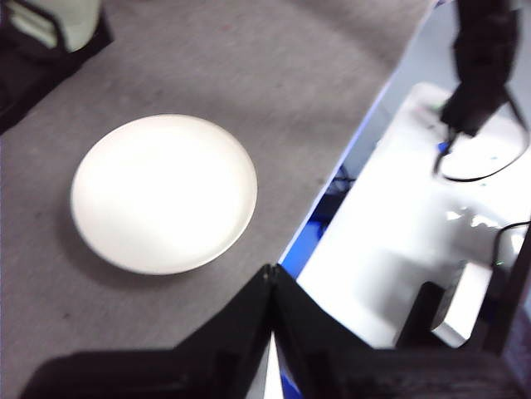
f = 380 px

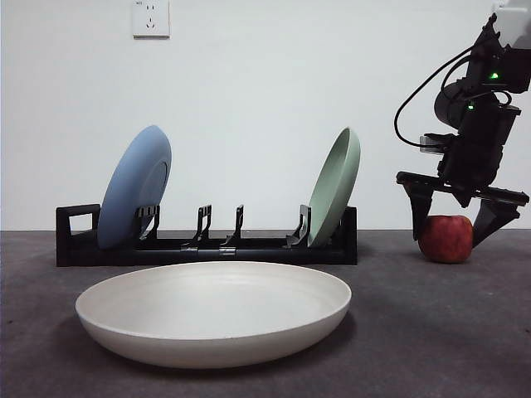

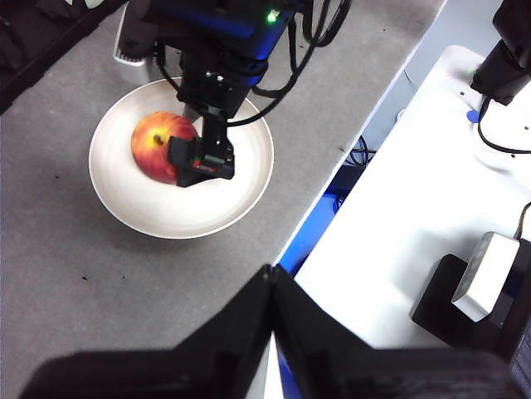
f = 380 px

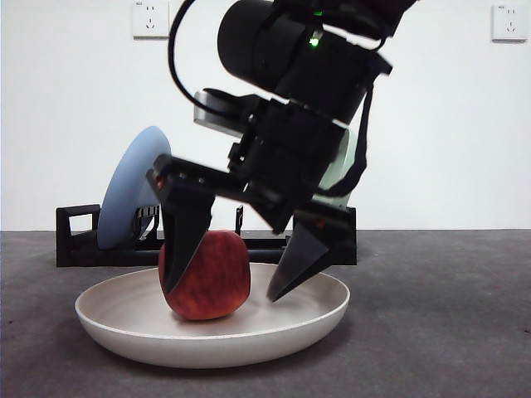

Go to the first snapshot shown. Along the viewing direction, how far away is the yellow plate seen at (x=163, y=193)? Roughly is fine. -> About 44 cm.
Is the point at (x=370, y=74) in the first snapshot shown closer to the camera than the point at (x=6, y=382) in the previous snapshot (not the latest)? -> No.
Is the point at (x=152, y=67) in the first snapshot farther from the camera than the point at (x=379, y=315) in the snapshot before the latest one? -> Yes.
